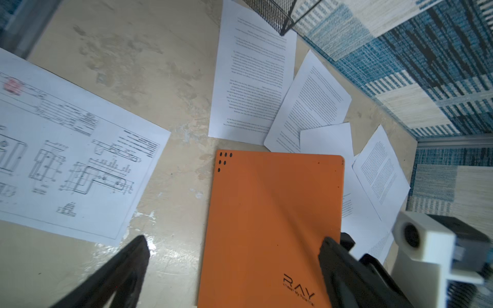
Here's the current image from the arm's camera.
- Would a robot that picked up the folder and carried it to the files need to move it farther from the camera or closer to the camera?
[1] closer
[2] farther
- 2
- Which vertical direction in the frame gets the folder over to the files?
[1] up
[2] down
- 1
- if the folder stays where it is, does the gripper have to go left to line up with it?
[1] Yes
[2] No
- 2
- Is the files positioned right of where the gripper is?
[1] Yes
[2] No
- 1
